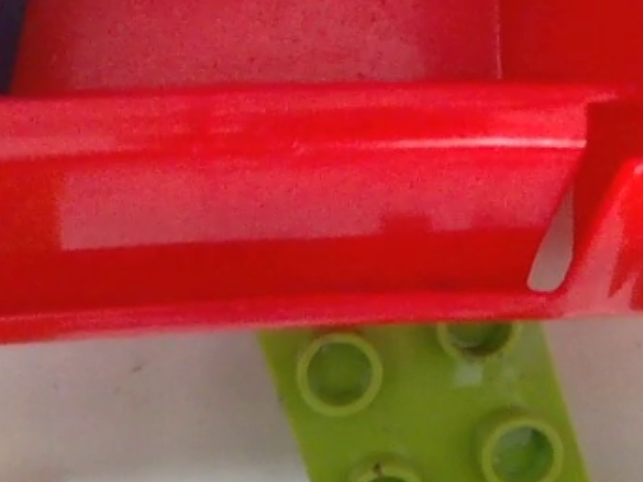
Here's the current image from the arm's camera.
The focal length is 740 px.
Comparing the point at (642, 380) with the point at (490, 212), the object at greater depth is the point at (642, 380).
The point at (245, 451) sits 10cm from the camera.
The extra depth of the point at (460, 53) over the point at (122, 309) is 3cm.
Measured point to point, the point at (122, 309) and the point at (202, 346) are 3cm apart.
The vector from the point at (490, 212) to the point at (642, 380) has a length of 6cm.
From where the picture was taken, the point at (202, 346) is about 10cm away.
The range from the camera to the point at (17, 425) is 10cm.
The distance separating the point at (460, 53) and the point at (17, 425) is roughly 8cm.
